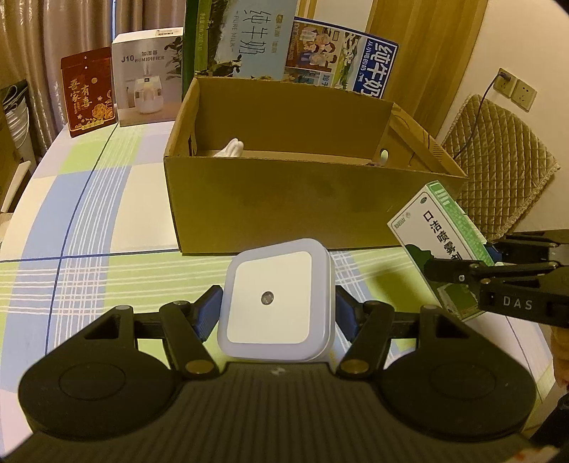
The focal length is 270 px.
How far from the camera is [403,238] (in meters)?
0.22

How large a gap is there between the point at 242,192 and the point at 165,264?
0.13 metres

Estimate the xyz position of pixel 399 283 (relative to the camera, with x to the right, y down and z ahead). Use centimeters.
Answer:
(15.4, 7.2, 30.6)

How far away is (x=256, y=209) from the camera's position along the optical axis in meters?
0.25

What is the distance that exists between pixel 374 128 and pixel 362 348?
1.466 ft

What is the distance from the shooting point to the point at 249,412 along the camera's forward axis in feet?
0.15

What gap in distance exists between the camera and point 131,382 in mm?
48

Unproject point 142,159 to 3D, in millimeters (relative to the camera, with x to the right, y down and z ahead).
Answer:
(-224, -110, 389)

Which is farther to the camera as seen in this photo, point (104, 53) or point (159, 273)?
point (104, 53)

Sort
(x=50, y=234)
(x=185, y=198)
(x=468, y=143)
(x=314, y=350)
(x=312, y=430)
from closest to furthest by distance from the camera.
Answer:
(x=312, y=430)
(x=314, y=350)
(x=185, y=198)
(x=50, y=234)
(x=468, y=143)

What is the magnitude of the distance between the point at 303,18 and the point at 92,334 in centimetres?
59.9

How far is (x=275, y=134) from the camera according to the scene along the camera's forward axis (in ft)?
1.38

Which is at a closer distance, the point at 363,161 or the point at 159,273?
the point at 159,273

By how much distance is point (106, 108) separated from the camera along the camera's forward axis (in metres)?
0.41

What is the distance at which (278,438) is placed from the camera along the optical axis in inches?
1.51

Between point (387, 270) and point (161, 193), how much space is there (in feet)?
1.06

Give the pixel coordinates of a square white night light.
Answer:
[275, 303]

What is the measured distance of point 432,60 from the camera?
2.117 ft
